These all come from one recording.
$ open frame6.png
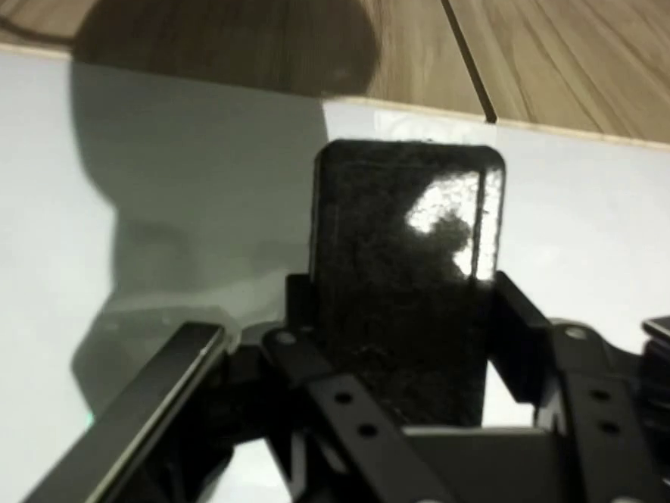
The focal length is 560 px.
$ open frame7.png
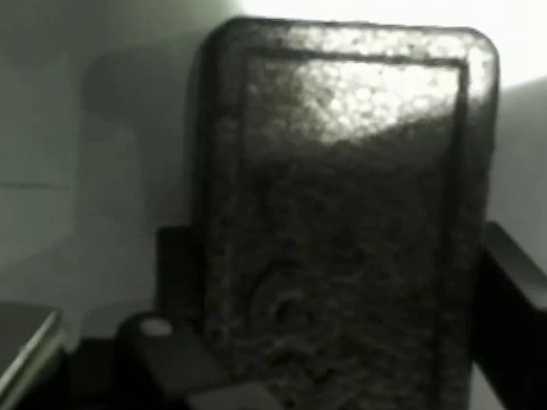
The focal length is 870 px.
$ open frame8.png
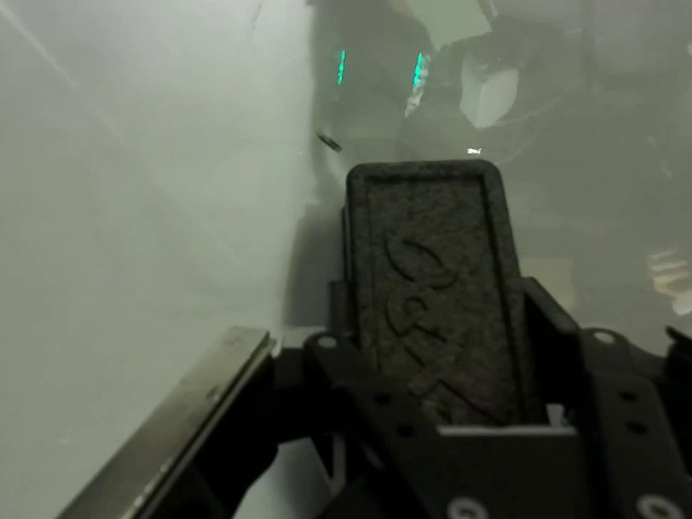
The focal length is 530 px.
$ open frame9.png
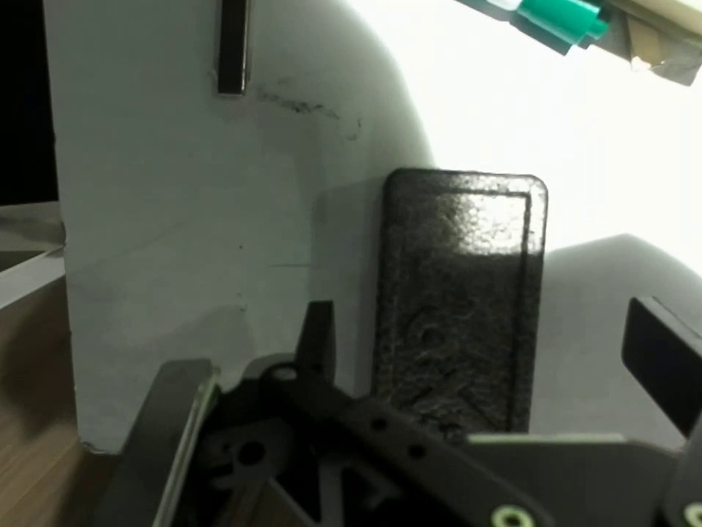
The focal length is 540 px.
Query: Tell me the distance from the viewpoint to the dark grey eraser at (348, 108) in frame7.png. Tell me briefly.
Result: 6.1 in or so.
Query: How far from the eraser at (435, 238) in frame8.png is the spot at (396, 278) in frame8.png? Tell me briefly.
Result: It's about 0.7 in.
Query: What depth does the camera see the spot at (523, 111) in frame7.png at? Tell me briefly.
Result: About 7.2 in.
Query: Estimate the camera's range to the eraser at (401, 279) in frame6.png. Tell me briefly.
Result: Roughly 6.2 in.
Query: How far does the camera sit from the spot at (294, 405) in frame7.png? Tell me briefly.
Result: Somewhere near 5.9 in.
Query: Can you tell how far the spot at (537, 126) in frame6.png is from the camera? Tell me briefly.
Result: Approximately 19.0 in.
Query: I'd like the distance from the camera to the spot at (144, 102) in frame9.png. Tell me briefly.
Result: Its depth is about 8.1 in.
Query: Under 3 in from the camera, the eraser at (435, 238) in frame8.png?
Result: no
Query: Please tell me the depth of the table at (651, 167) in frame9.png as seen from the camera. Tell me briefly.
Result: Roughly 7.1 in.
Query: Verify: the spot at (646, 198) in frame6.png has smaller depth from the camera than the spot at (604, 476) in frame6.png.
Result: no
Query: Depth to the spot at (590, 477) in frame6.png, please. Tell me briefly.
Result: It's about 3.0 in away.
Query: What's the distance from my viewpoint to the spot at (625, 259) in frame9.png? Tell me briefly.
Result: Depth: 7.2 in.
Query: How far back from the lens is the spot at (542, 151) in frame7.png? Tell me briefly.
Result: The depth is 7.2 in.
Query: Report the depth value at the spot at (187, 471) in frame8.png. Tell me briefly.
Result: Depth: 3.3 in.
